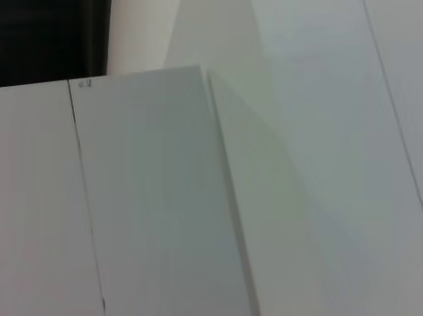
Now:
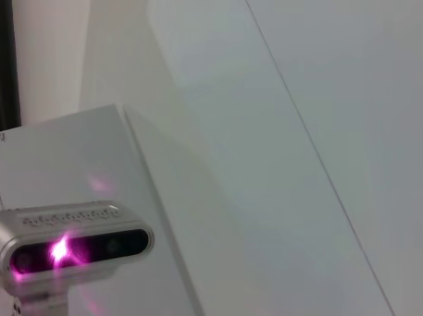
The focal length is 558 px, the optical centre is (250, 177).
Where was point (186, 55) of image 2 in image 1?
[280, 25]
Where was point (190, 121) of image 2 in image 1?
[272, 93]
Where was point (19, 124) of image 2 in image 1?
[105, 73]
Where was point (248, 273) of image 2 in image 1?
[308, 256]
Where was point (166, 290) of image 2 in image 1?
[222, 257]
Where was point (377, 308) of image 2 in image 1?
out of view
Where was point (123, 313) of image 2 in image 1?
[178, 272]
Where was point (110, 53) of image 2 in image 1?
[202, 13]
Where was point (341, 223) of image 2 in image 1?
[418, 223]
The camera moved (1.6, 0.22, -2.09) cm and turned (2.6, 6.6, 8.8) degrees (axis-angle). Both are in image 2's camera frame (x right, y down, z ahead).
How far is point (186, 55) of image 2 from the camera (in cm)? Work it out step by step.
In image 1: (280, 25)
Lens distortion: small
Without the rotation = (280, 25) rotated by (-2.6, -6.6, -8.8) degrees = (194, 54)
Disparity in x = 194 - 186 = 8 px, too small to triangulate
Depth ~ 100.3 cm
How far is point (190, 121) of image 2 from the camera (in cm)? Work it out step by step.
In image 1: (272, 93)
Lens distortion: small
Without the rotation = (272, 93) rotated by (-2.6, -6.6, -8.8) degrees = (197, 121)
Disparity in x = 197 - 190 = 7 px, too small to triangulate
Depth ~ 108.2 cm
